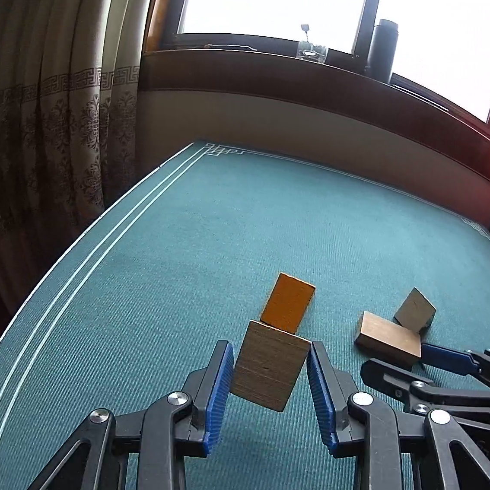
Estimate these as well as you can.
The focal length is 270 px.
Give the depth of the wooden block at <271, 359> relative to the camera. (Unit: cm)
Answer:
11.7
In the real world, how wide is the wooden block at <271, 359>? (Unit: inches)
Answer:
1.1
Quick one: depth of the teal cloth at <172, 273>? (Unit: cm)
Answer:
22.5
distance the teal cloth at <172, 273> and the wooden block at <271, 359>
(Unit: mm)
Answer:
144
